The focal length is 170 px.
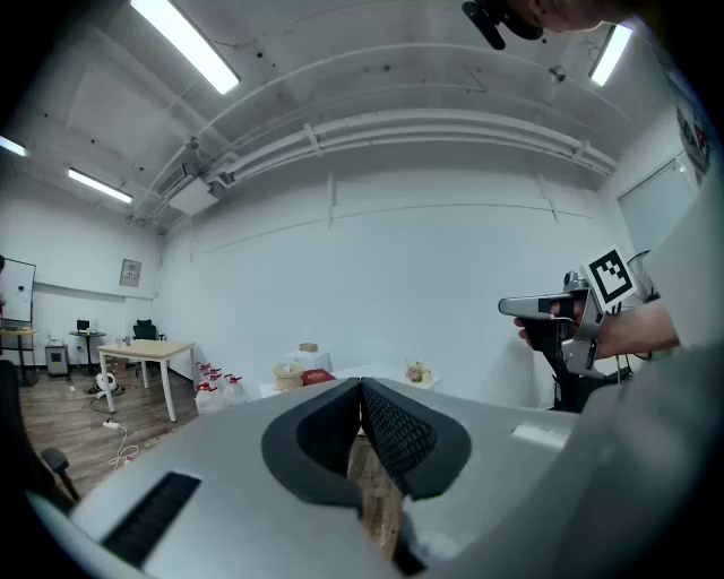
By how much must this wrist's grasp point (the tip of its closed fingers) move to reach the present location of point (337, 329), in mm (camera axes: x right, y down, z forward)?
(-238, 292, 1445)

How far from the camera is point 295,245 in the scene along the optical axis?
1.759m

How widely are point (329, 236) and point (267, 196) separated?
124.9 centimetres

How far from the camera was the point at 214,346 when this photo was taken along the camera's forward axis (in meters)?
1.870

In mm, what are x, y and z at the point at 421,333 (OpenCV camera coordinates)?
(506, 350, 1410)

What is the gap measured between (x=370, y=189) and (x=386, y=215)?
0.392 meters

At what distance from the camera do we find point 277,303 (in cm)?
171.8

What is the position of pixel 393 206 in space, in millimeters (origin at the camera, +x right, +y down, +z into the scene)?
(306, -866, 1597)

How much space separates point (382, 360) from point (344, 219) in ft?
4.648

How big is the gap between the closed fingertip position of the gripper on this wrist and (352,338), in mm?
1460

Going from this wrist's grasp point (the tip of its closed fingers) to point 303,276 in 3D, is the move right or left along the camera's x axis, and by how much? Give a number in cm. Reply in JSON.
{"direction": "left", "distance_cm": 60.8}

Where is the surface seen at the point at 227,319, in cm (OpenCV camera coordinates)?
(-172.6, 34.7, 185.7)

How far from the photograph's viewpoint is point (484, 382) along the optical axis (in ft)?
4.094

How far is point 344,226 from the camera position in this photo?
1.670m

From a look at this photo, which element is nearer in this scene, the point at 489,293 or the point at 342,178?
the point at 489,293

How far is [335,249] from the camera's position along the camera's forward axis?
1658 millimetres

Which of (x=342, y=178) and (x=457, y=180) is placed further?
(x=342, y=178)

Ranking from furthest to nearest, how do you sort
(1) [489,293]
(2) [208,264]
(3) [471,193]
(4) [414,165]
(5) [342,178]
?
(2) [208,264]
(5) [342,178]
(4) [414,165]
(3) [471,193]
(1) [489,293]

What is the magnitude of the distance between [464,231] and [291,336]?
198.7 centimetres

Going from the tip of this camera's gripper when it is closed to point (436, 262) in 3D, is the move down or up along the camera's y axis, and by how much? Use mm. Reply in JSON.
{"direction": "up", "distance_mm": 319}

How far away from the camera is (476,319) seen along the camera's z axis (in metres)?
1.329

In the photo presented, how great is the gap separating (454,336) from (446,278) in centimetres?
50.9

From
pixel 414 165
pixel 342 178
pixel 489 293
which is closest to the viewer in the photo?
pixel 489 293

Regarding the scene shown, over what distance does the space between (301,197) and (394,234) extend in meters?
1.238

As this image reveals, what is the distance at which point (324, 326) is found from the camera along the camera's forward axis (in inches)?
62.42

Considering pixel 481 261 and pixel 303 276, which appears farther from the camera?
pixel 303 276

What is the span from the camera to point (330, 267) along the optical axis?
164.4 centimetres
